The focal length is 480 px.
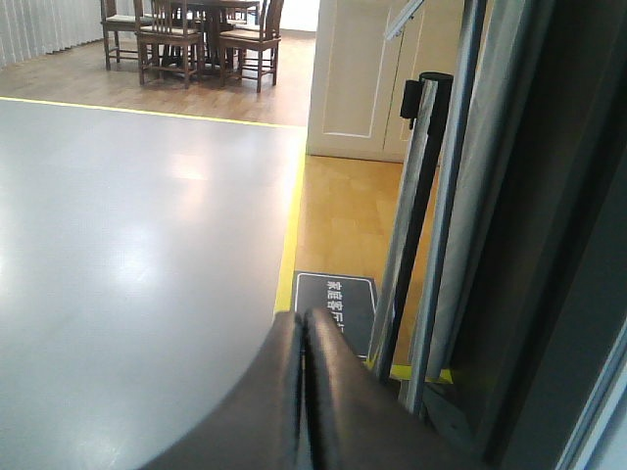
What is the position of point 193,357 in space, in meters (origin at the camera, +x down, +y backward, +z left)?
(0.426, -1.420, 0.317)

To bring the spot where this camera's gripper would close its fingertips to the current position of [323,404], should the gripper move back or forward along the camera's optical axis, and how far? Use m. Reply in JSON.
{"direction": "back", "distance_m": 0.043}

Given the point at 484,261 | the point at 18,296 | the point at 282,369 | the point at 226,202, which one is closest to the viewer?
the point at 282,369

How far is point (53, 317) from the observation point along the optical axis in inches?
59.40

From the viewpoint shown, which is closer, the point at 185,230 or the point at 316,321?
the point at 316,321

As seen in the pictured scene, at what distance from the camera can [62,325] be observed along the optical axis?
1486 millimetres

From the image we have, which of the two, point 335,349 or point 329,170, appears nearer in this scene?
point 335,349

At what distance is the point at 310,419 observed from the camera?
3.35 inches

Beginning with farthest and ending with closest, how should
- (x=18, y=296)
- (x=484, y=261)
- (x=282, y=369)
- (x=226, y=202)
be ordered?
1. (x=226, y=202)
2. (x=18, y=296)
3. (x=484, y=261)
4. (x=282, y=369)

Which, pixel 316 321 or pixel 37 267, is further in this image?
pixel 37 267

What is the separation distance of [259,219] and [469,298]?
48.87 inches

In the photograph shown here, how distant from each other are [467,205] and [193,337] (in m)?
0.92

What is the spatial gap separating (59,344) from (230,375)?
605mm

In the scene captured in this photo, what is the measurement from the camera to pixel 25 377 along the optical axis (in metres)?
1.31

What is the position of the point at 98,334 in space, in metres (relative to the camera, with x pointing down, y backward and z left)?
(0.368, -1.465, 0.612)

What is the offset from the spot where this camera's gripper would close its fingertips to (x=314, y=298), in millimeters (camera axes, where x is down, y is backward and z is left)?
(241, -1406, -41)

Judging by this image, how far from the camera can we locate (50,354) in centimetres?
137.9

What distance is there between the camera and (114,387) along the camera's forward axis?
1292 millimetres

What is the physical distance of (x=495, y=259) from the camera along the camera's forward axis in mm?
1005

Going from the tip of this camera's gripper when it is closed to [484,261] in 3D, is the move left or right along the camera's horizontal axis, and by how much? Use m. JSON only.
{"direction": "right", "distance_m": 0.394}

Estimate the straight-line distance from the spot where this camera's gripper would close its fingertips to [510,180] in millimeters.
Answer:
950

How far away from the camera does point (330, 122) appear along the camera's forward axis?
2.94 m

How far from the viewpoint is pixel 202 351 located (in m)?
1.45

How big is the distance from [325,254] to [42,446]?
110.7 cm

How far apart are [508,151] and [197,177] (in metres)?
1.91

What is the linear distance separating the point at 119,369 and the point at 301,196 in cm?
129.7

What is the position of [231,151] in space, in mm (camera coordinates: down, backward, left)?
(-390, -3079, 447)
